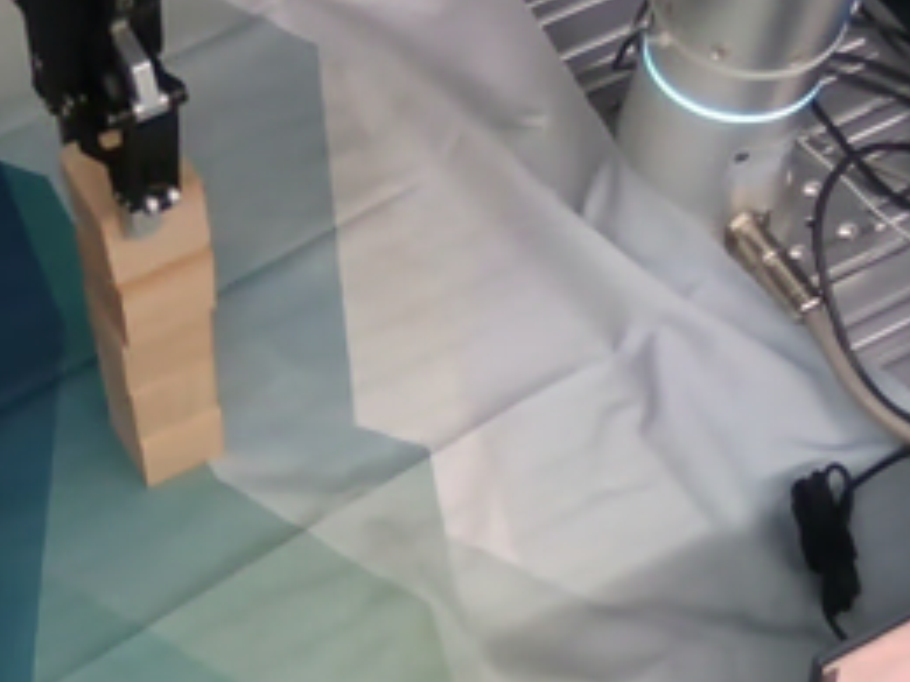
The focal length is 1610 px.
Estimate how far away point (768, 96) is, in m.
1.06
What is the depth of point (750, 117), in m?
1.08
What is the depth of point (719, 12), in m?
1.01
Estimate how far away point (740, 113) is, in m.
1.07
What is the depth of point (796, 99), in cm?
108.6
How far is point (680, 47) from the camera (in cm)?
105.1
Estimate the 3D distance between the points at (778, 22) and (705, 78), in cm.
6.6
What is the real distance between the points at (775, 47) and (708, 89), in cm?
5.5
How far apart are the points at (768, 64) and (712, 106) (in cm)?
5.0
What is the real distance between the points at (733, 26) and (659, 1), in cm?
6.4
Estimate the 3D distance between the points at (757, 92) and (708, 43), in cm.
5.2
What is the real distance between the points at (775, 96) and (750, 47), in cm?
5.5
